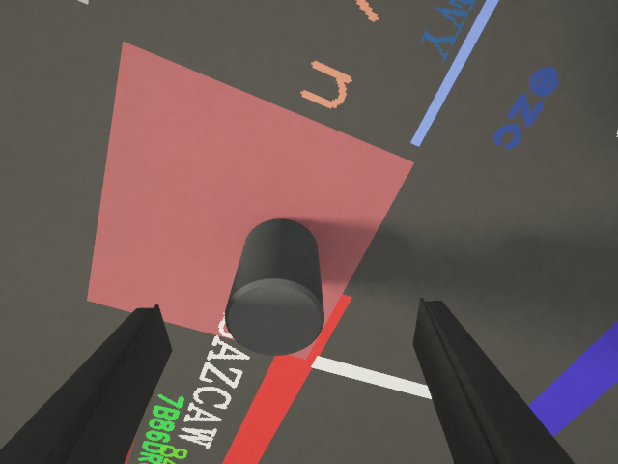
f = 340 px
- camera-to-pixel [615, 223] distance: 134 mm
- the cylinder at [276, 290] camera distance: 94 mm
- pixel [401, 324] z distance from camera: 155 mm
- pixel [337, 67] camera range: 106 mm
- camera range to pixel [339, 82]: 108 mm
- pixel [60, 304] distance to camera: 145 mm
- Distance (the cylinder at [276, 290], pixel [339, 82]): 67 mm
